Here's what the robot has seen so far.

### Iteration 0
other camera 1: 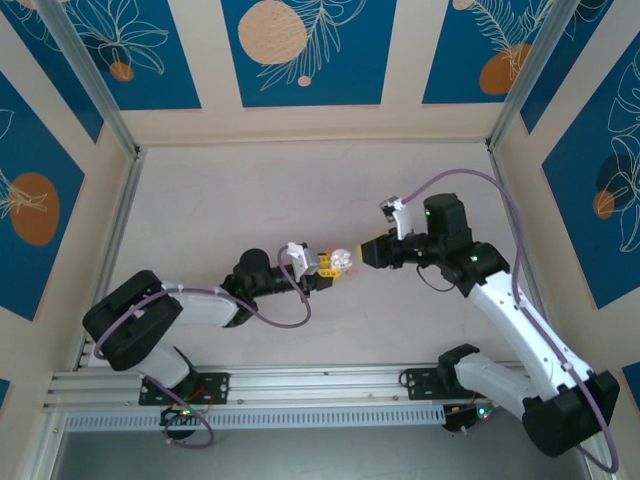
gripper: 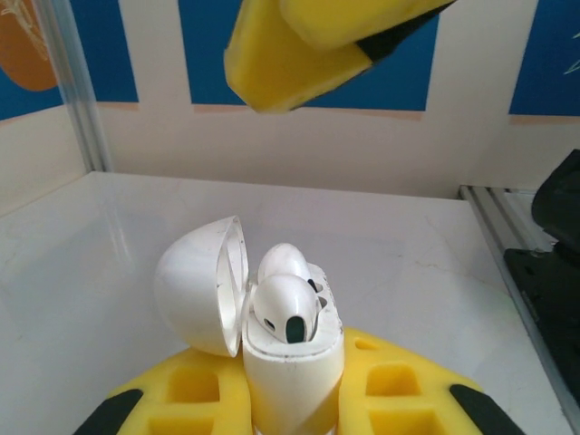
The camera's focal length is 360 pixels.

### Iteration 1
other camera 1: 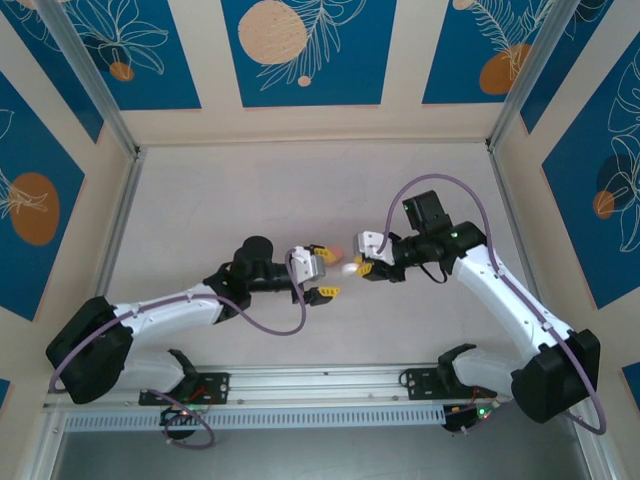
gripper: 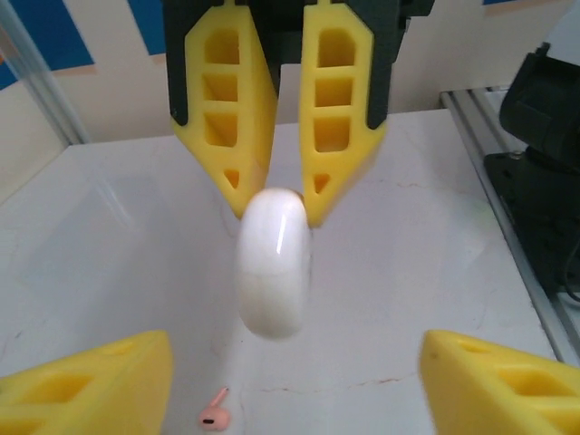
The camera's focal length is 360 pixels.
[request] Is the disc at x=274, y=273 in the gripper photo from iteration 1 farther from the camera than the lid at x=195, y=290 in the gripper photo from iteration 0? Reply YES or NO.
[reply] YES
